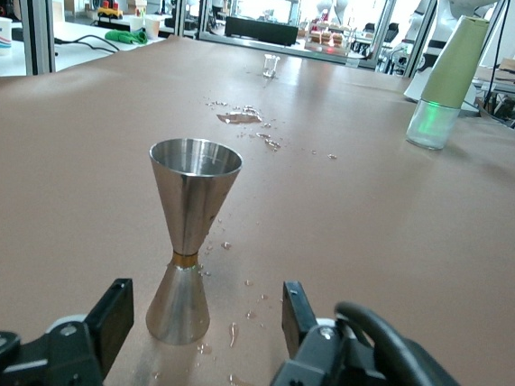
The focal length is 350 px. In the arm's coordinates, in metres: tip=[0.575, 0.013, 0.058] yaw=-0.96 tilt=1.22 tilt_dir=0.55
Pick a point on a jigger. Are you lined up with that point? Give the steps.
Jigger: pixel (186, 233)
Going straight down, the gripper lands at: (196, 384)
Offset right in the image ≈ -0.014 m
Offset up in the image ≈ 0.028 m
Image right, in the arm's axes = (cos(yaw), sin(yaw)) = (cos(-0.96), sin(-0.96)) = (0.574, -0.819)
Image up, in the arm's axes = (-sin(yaw), cos(yaw)) = (0.819, 0.574)
Move = offset right · image right + offset up · image up = -0.014 · (0.574, -0.819) + 0.028 · (0.819, 0.574) = (0.015, 0.028) m
New position = tip + move = (0.575, 0.013) + (0.015, 0.028) = (0.590, 0.041) m
Length of the move = √(0.015² + 0.028²) = 0.032 m
Lined up (within 0.02 m)? 0.032 ≥ 0.02, so no
